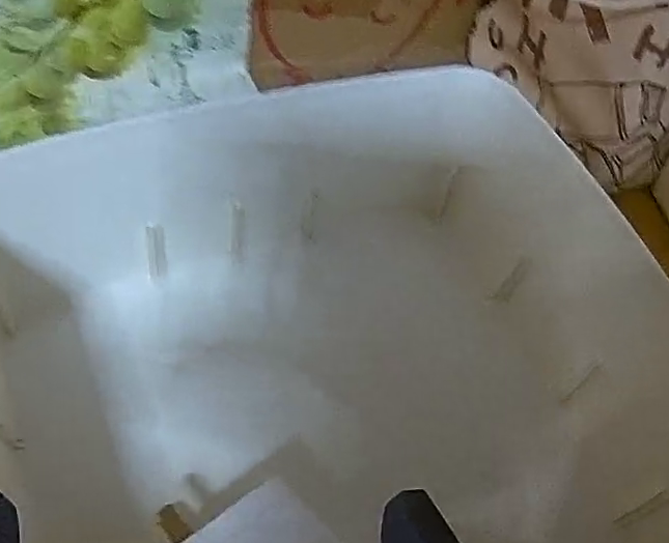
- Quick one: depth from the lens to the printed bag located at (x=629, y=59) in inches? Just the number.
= 11.9
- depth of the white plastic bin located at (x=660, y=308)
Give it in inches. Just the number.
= 8.4
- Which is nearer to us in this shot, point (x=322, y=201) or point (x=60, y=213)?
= point (x=60, y=213)
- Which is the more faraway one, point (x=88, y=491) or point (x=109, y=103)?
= point (x=109, y=103)
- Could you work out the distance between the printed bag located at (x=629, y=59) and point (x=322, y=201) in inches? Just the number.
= 7.4
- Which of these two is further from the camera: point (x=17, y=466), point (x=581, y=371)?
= point (x=581, y=371)
